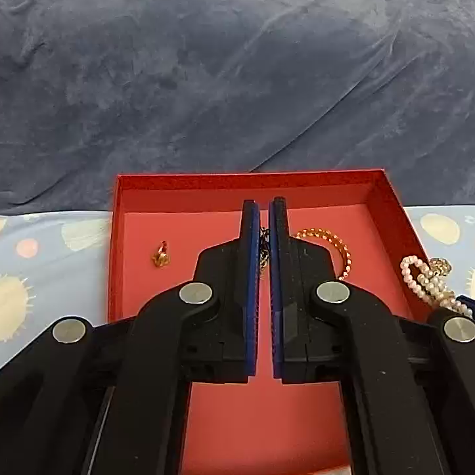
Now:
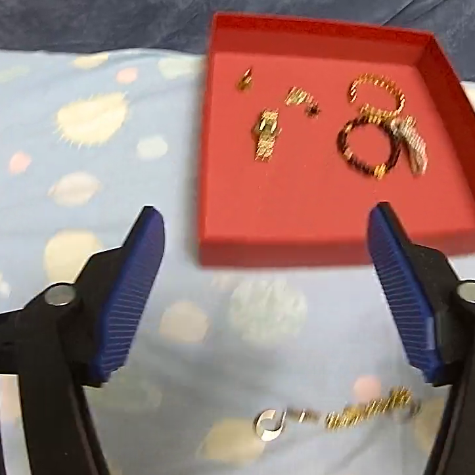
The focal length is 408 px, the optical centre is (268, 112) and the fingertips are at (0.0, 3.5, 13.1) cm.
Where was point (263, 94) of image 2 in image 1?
[181, 266]
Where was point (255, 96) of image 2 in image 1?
[172, 270]
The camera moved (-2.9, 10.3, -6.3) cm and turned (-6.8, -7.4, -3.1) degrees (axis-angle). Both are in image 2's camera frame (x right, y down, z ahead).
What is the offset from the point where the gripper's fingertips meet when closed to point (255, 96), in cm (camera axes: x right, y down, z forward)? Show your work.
Match in image 1: (172, 270)
Lens distortion: too large to triangulate
Depth ≈ 38.3 cm
Right of the camera = (x - centre x) · depth / focal length = (255 - 268) · 38.3 / 408 = -1.2 cm
Down from the camera = (y - centre y) · depth / focal length = (96 - 112) · 38.3 / 408 = -1.5 cm
From the fingertips = (right, down, depth) - fingertips = (-1.2, -1.5, 38.3) - (0.0, 3.5, 13.1) = (-1.2, -5.0, 25.2) cm
If I closed now, would that point be between the fingertips? no
